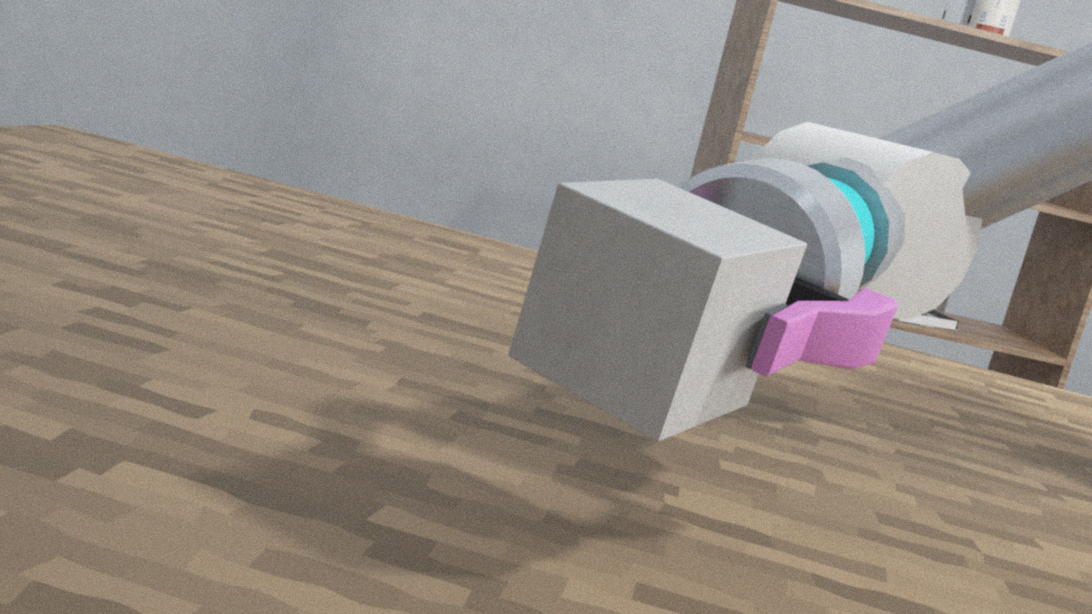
From the lens, the block located at (651, 301) is about 0.3 meters away.
Relative to the camera, the spot at pixel (717, 607) sits at a depth of 0.3 meters.
The spot at pixel (235, 3) lies at a distance from the block located at (651, 301) of about 3.7 meters.
